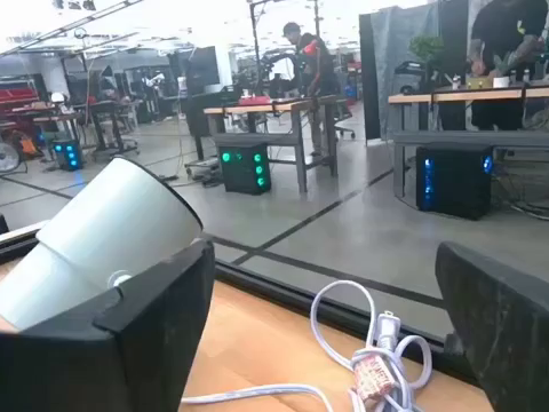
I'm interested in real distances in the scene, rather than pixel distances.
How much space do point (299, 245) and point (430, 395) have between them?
1.756m

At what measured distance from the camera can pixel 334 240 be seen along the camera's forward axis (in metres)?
2.032

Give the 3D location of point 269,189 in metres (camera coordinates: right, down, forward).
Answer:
(-0.039, -0.134, 3.005)

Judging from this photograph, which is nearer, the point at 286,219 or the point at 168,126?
the point at 286,219

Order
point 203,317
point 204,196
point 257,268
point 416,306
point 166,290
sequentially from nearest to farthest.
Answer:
point 166,290
point 203,317
point 416,306
point 257,268
point 204,196

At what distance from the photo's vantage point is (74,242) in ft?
0.920

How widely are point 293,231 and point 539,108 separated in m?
1.629

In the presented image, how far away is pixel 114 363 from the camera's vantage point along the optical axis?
63 millimetres

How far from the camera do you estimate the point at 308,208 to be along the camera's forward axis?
98.76 inches

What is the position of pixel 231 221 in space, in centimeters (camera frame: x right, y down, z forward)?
(-28.1, 10.2, 246.5)

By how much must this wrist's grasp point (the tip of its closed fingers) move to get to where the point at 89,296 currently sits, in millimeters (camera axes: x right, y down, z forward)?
(-151, 48, 169)

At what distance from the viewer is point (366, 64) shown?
324.2 centimetres

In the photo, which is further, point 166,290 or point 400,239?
point 400,239

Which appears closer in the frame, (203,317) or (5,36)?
(203,317)

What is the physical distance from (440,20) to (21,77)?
13.869 feet

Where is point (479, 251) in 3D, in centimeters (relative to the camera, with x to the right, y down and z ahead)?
(102.6, 22.6, 180.4)

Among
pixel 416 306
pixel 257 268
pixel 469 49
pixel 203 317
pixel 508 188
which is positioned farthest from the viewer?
pixel 508 188

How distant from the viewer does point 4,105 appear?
13.367ft

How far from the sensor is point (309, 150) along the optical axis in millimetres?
3329

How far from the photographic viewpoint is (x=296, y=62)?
9.340ft

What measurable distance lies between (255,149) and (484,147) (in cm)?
151.1

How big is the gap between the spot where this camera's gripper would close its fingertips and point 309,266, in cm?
171.3

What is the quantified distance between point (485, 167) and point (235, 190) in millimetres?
1789

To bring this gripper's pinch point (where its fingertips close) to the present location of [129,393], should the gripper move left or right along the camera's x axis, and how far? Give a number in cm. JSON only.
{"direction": "left", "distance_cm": 4.1}

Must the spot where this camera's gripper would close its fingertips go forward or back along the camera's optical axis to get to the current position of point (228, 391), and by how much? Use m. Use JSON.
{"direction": "forward", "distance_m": 0.203}

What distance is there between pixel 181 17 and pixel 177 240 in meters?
4.392

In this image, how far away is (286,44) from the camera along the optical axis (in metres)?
3.028
